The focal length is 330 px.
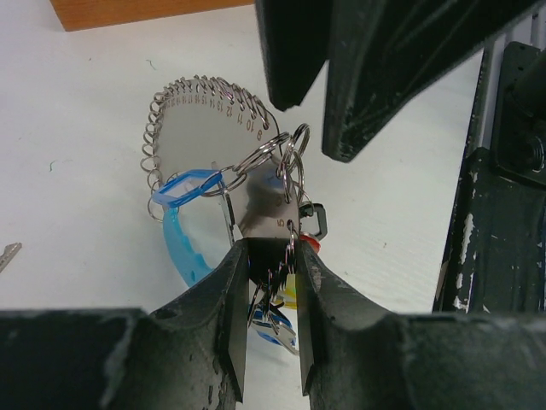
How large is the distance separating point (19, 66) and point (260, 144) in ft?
1.024

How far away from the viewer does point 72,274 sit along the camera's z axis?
22.2 centimetres

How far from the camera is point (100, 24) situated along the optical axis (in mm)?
340

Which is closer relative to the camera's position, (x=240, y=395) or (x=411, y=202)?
(x=240, y=395)

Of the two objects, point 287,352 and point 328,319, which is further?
point 287,352

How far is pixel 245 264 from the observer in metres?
0.120

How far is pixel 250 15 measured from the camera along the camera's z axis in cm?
37.5

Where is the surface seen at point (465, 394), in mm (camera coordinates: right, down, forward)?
(16, 16, 29)

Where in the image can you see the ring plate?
(213, 137)

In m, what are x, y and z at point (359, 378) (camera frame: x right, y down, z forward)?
(0.013, 0.028, 0.052)

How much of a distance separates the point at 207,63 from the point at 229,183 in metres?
0.249

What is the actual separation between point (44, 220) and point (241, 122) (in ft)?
0.616

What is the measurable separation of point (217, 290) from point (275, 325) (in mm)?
66

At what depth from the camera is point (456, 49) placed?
9.2 cm

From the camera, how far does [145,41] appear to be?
339mm

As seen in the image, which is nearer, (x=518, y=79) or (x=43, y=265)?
(x=43, y=265)

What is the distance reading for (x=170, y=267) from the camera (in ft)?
0.754

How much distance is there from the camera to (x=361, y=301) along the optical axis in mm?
82
